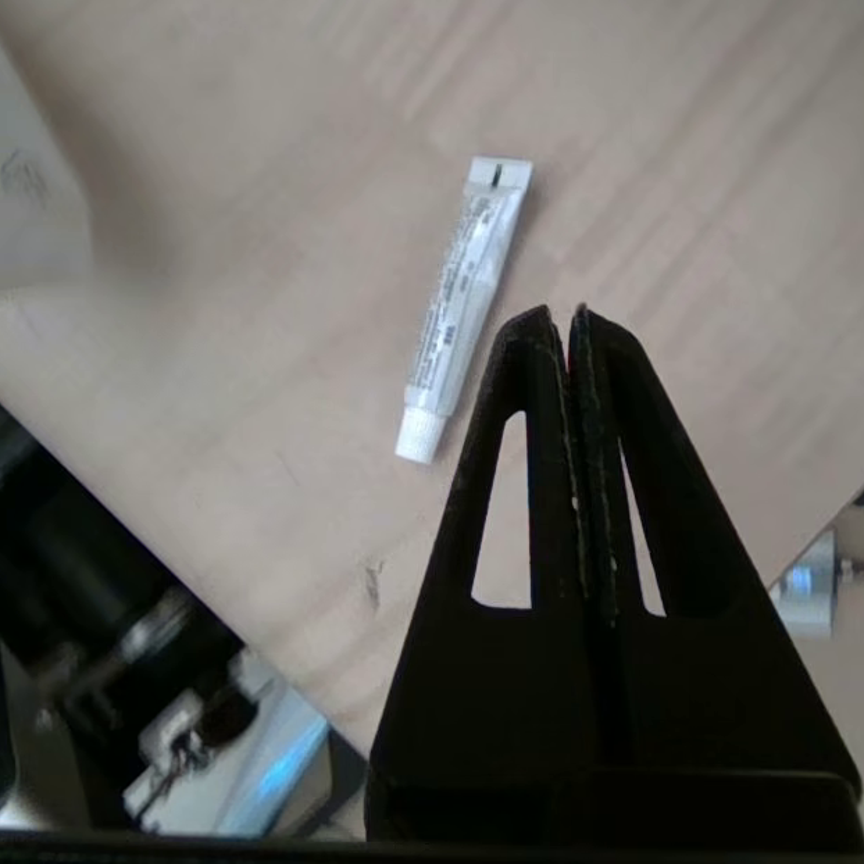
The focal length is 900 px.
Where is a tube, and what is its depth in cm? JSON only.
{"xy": [497, 181], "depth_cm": 21.4}
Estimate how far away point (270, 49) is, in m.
0.225
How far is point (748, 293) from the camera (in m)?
0.216
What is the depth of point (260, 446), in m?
0.222
